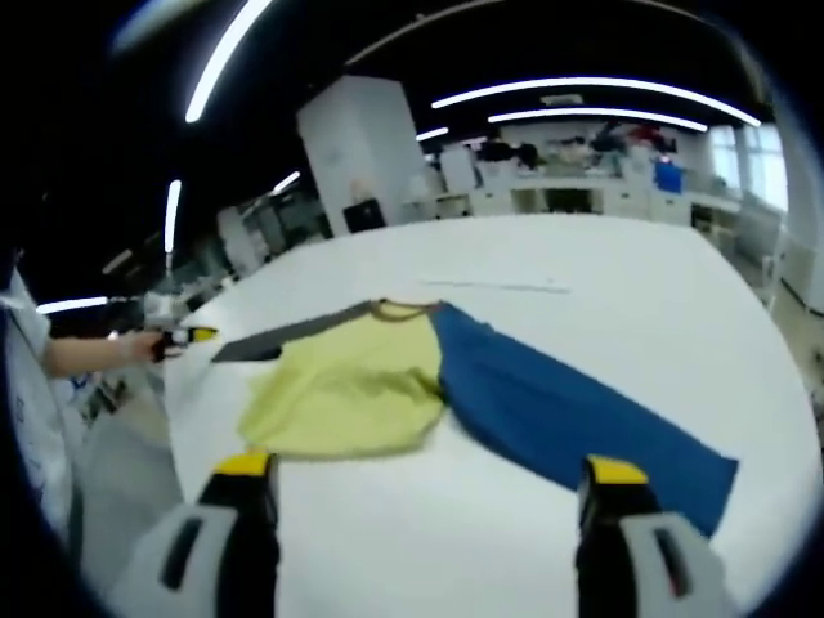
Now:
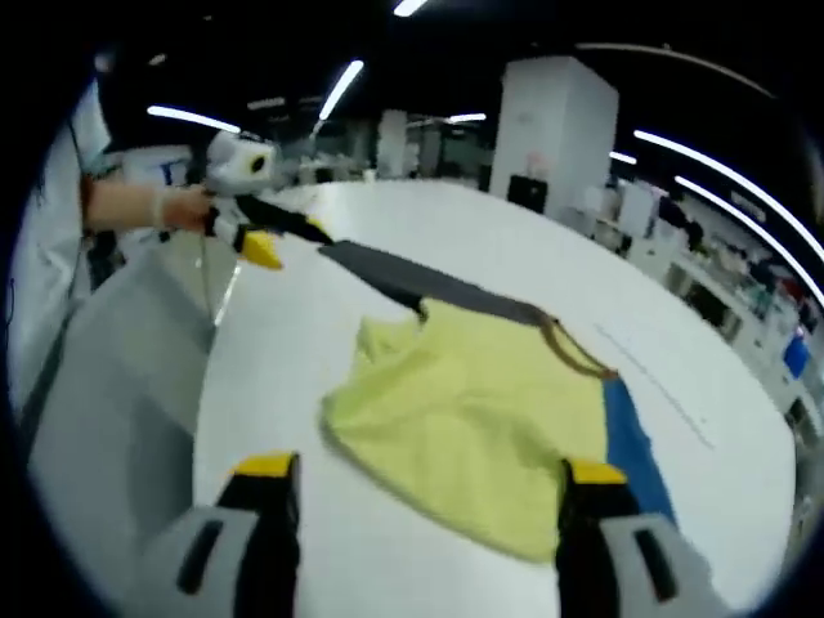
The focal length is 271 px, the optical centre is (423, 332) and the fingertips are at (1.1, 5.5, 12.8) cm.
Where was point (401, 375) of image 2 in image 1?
[277, 392]
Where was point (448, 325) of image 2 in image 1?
[301, 350]
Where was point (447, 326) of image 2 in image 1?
[300, 351]
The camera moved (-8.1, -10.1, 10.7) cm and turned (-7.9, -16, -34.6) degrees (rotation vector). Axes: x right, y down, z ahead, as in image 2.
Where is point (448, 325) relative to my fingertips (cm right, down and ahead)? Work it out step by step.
Same point in image 1: (301, 350)
Lens distortion: too large to triangulate
Estimated depth ≈ 33.0 cm
Right of the camera = (x − centre x) × depth ÷ focal length = (448 − 423) × 33.0 ÷ 271 = 3.0 cm
Down from the camera = (y − centre y) × depth ÷ focal length = (325 − 332) × 33.0 ÷ 271 = -0.9 cm
Offset = (right, down, depth) − fingertips = (3.0, -0.9, 33.0) − (1.1, 5.5, 12.8) = (1.9, -6.4, 20.2) cm
Between the fingers? no
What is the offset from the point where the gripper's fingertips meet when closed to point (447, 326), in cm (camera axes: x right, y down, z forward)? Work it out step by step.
Same point in image 1: (300, 351)
Lens distortion: too large to triangulate
Estimated depth ≈ 32.4 cm
Right of the camera = (x − centre x) × depth ÷ focal length = (447 − 423) × 32.4 ÷ 271 = 2.9 cm
Down from the camera = (y − centre y) × depth ÷ focal length = (326 − 332) × 32.4 ÷ 271 = -0.7 cm
Offset = (right, down, depth) − fingertips = (2.9, -0.7, 32.4) − (1.1, 5.5, 12.8) = (1.8, -6.2, 19.6) cm
Between the fingers? no
